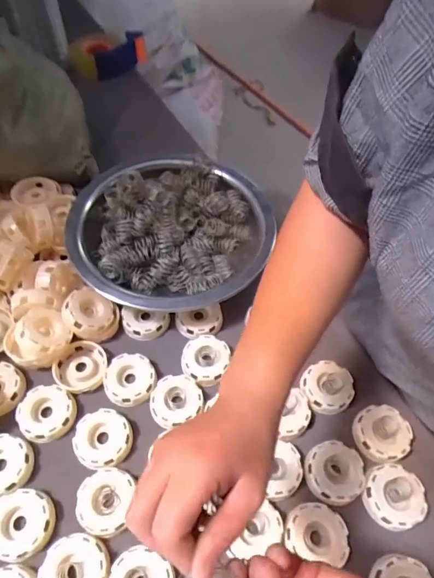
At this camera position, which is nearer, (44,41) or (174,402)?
(174,402)

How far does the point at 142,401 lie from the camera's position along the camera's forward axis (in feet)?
1.721

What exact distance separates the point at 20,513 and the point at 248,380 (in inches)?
13.10

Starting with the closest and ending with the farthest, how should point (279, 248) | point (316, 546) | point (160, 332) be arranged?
1. point (279, 248)
2. point (316, 546)
3. point (160, 332)

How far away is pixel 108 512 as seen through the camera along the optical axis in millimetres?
439

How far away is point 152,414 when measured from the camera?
50.6cm

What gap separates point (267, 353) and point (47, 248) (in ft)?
1.502

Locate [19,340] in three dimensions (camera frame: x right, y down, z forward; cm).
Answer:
(-24.6, 6.4, 50.5)

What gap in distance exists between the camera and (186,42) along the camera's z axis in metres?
2.032

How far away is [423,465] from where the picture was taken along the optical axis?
0.504m

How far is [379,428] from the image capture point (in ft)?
1.648

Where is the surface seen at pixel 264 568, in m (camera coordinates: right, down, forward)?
(0.026, 0.154, 0.224)

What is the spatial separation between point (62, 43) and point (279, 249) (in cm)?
86.9

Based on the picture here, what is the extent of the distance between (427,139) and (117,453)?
438 mm

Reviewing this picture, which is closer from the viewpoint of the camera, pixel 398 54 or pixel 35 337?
pixel 398 54

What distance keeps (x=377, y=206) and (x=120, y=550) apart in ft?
1.434

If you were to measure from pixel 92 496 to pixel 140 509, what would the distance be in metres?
0.269

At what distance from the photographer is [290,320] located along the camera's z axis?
0.305m

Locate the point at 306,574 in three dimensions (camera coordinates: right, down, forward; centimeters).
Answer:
(5.5, 17.5, 24.8)

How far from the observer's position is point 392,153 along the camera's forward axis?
22.3cm

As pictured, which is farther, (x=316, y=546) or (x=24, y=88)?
(x=24, y=88)

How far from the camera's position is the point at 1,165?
644 millimetres

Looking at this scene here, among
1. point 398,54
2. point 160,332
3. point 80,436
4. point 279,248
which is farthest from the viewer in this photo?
point 160,332
